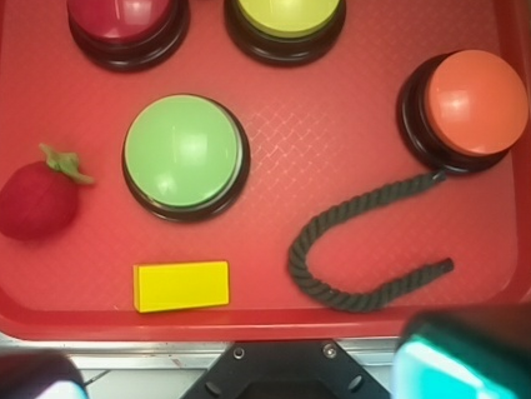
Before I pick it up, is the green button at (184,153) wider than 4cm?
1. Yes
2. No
1. Yes
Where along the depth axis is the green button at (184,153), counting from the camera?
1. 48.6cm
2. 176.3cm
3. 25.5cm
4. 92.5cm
3. 25.5cm
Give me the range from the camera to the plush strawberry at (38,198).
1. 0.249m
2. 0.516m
1. 0.249m
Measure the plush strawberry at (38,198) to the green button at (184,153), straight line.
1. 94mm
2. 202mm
1. 94mm
